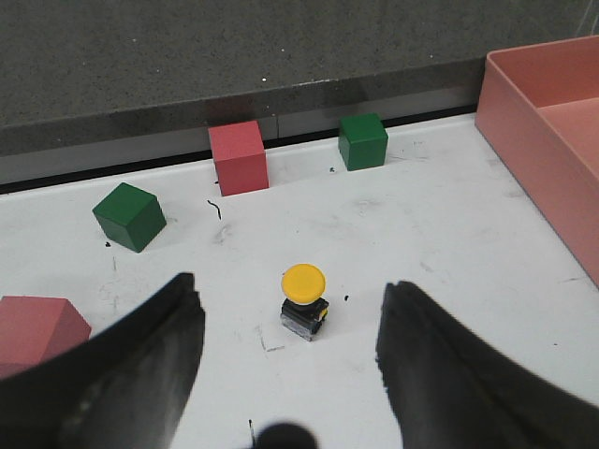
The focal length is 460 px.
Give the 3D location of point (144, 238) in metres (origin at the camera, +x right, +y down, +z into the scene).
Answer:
(-0.170, 0.038, 0.504)

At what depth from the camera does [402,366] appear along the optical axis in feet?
0.332

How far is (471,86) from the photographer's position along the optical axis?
24.48 inches

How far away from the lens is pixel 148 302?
9.7 cm

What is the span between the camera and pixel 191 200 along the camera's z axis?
55.6cm

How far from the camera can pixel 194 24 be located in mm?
639

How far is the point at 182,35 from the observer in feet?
2.038

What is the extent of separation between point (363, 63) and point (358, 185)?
152 millimetres

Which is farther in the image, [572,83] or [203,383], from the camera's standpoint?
[572,83]

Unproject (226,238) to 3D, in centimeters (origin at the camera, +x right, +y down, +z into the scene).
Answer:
(-8.3, 3.9, 51.8)

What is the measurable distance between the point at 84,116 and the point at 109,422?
51.2 centimetres

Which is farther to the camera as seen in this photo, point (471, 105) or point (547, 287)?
point (471, 105)

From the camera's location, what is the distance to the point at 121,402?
0.236 ft

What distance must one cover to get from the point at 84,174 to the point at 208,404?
34.3 cm

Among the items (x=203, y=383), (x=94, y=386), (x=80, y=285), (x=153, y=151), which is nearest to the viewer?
(x=94, y=386)

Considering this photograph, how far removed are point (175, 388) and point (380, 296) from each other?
38.9cm

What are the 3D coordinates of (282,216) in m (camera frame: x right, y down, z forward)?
(-0.021, 0.015, 0.536)

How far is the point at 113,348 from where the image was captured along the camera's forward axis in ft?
0.257

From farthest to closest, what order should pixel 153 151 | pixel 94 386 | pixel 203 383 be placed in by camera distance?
pixel 153 151
pixel 203 383
pixel 94 386

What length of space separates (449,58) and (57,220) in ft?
1.671

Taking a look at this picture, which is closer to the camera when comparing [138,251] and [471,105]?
[138,251]

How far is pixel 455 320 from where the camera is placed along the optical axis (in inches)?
3.68

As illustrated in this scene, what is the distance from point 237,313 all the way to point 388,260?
169 mm
